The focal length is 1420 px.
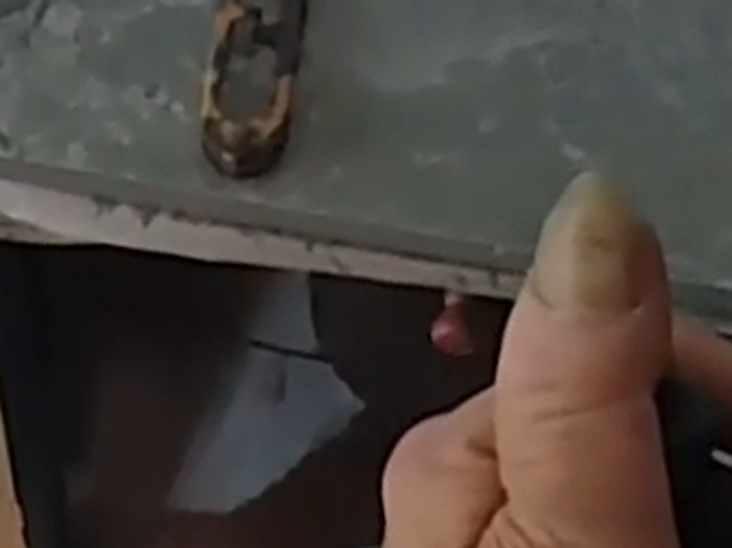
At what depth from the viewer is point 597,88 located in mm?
387

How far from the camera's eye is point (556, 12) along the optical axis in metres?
0.398

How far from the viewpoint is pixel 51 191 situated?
36.4 cm

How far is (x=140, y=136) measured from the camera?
361 mm

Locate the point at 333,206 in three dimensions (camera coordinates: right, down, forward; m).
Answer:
(-0.009, -0.016, 0.359)

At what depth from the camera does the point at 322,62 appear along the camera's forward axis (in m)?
0.380

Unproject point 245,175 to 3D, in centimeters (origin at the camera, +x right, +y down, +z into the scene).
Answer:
(-3.0, -2.4, 35.9)

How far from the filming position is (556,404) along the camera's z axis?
0.222 meters

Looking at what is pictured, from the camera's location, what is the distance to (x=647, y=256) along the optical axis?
226mm

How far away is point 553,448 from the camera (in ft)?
0.726

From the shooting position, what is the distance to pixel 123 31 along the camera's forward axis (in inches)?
14.87

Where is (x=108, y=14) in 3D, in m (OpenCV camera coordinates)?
(-0.069, -0.069, 0.380)
